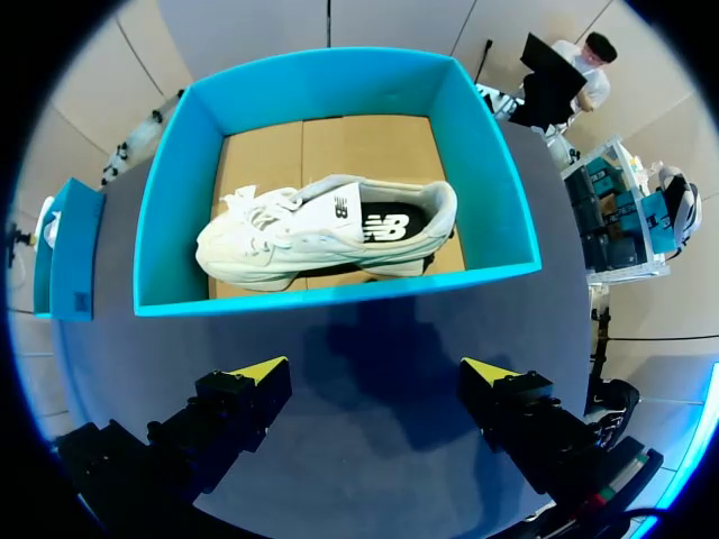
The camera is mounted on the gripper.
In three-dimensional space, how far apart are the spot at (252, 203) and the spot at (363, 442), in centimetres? About 32.1 centimeters
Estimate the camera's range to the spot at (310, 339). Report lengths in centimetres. About 27.8 centimeters
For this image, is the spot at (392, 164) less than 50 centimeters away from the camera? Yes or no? Yes
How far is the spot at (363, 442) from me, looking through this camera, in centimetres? About 26.6 centimeters
